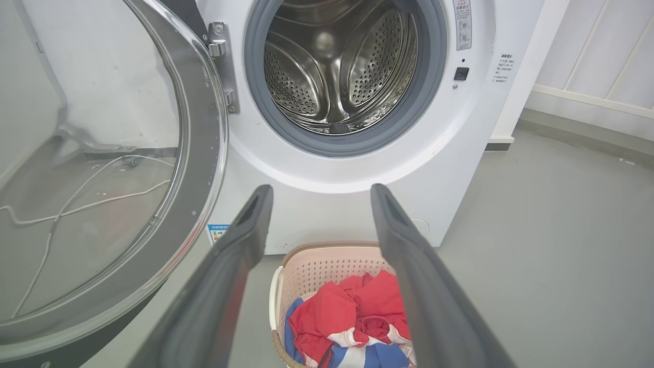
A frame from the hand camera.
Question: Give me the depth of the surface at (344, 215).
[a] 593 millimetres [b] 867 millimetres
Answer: [a] 593 millimetres

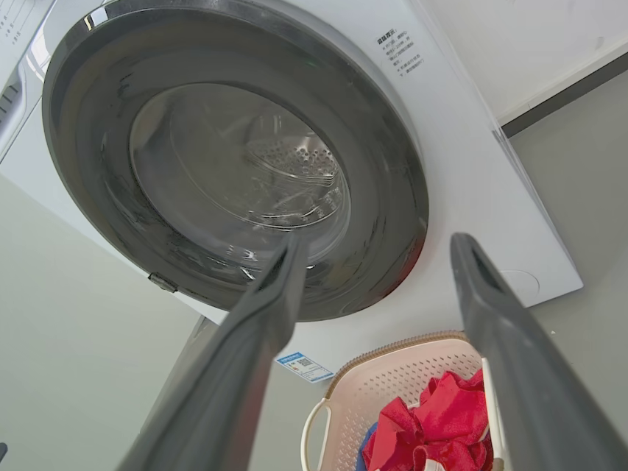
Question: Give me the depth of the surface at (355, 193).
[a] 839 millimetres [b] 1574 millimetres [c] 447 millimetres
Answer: [c] 447 millimetres

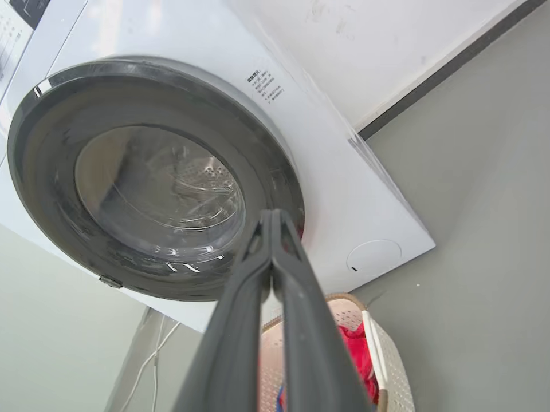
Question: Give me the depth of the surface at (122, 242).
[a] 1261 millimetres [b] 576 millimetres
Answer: [b] 576 millimetres

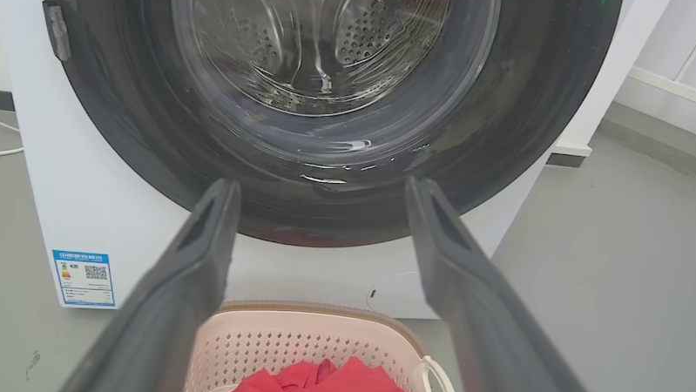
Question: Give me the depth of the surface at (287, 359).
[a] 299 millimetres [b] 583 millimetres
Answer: [b] 583 millimetres

